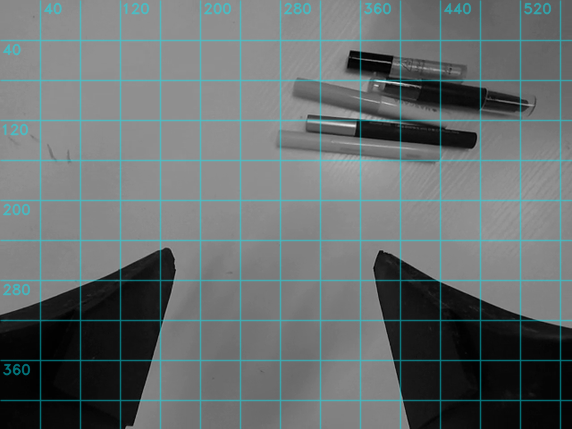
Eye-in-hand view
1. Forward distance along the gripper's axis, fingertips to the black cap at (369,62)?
About 18.2 cm
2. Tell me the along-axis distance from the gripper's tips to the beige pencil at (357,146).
About 13.7 cm
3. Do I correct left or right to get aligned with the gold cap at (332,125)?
Right
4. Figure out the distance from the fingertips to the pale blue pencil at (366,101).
About 17.7 cm
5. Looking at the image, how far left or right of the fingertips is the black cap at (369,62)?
7.0 cm to the right
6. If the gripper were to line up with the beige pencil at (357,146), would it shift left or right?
Right
